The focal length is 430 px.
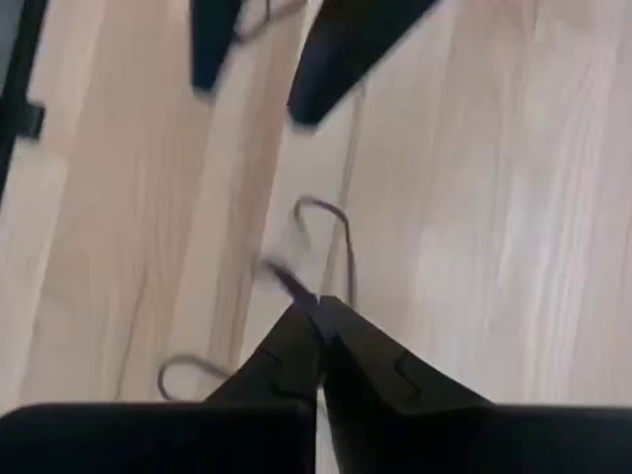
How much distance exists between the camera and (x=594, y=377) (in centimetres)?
24.9

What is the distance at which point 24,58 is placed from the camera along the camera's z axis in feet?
0.930

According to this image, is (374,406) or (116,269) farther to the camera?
(116,269)

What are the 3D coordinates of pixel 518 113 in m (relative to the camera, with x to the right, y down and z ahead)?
(0.120, -0.074, 0.265)

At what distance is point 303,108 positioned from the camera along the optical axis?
0.248 feet

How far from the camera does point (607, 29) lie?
26.8cm

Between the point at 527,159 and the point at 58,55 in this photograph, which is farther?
the point at 58,55

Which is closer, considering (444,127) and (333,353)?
(333,353)

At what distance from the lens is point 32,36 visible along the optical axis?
28.5 centimetres

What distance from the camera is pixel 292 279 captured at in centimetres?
26.1

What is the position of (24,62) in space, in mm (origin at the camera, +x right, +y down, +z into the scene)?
(-206, -123, 283)

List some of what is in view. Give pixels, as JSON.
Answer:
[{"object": "dark band", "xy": [282, 275]}]

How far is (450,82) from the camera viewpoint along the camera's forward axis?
10.59 inches

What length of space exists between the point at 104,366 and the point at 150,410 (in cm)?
26.6

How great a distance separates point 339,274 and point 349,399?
0.605ft

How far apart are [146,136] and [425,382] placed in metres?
0.261

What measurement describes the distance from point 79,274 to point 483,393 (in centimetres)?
25.9

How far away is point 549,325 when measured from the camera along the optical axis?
0.253 m
